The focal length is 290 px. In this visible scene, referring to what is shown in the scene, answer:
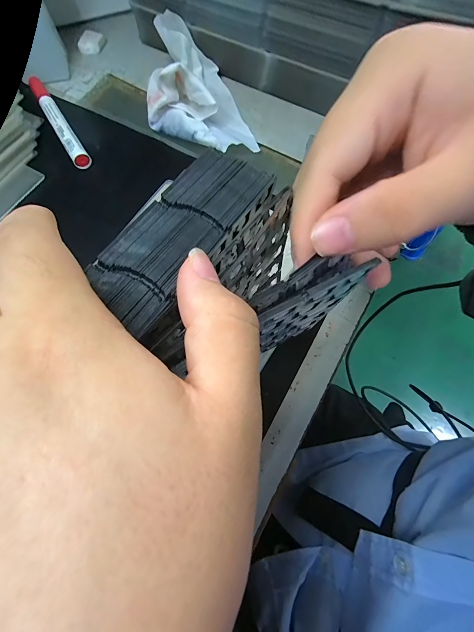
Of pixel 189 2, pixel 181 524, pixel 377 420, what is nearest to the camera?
pixel 181 524

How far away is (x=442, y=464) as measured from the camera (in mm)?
283

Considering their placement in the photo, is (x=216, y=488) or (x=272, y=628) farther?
(x=272, y=628)

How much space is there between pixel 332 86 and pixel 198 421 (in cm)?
35.4

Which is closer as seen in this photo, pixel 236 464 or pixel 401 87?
pixel 236 464

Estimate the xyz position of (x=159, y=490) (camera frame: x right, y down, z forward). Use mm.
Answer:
(-16, 36, 60)

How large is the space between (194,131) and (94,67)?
18.1 centimetres

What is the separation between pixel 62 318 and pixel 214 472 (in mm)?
52

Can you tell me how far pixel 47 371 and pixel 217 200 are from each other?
0.288ft

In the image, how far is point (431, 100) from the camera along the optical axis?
3.68 inches

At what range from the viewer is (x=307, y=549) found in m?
0.296

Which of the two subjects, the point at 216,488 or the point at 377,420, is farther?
the point at 377,420

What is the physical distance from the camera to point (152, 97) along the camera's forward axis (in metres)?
0.302

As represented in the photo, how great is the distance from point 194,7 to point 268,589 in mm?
607

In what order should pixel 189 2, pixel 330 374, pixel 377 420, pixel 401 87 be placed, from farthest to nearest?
pixel 377 420
pixel 189 2
pixel 330 374
pixel 401 87

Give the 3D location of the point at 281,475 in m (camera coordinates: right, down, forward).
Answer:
(0.032, 0.115, 0.211)

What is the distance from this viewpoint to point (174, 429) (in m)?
0.066

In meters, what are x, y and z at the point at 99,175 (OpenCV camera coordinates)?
(-0.142, -0.146, 0.303)

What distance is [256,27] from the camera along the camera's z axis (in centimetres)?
27.9

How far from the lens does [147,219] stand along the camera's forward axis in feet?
0.374

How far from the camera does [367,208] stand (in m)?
0.097

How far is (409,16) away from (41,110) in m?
0.356

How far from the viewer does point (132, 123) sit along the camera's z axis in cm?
32.2
